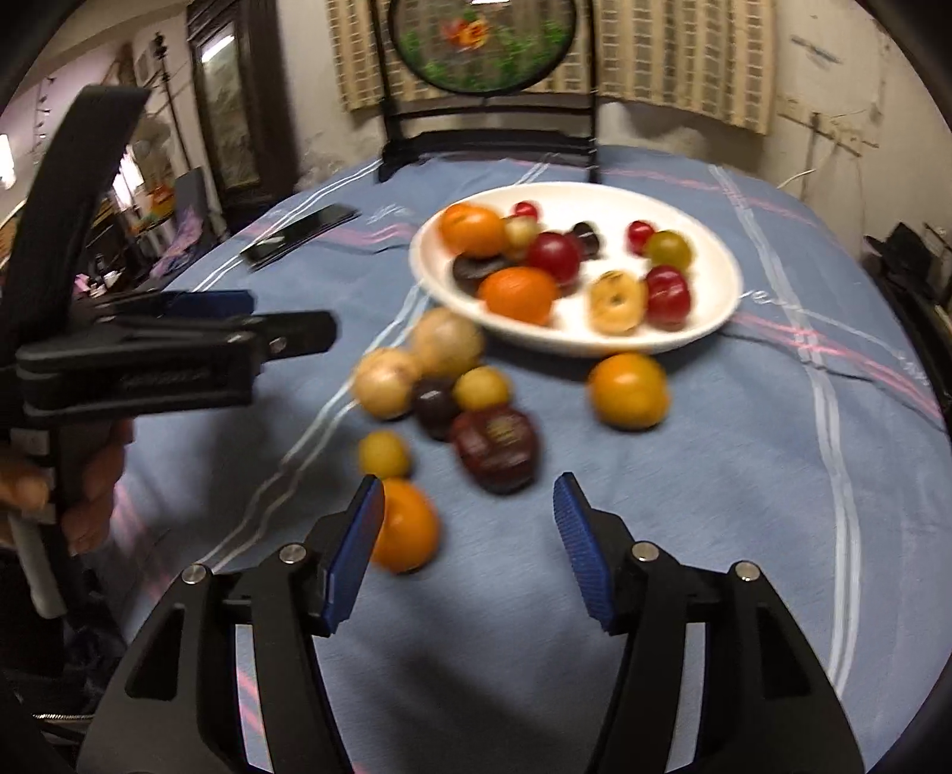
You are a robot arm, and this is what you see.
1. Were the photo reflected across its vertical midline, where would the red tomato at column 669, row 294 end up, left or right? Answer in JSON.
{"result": "left"}
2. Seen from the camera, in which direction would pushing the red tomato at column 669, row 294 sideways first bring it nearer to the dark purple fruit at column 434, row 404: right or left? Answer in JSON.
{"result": "left"}
